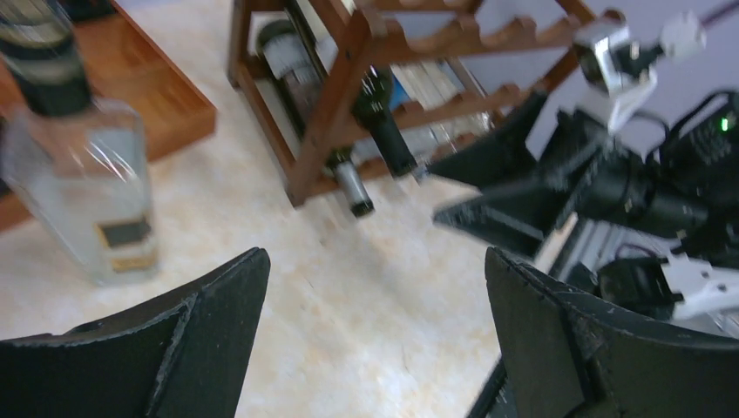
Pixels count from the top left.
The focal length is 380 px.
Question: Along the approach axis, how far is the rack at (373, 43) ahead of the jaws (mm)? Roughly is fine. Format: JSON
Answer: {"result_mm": 192}

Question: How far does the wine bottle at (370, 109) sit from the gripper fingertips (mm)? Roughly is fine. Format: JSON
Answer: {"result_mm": 267}

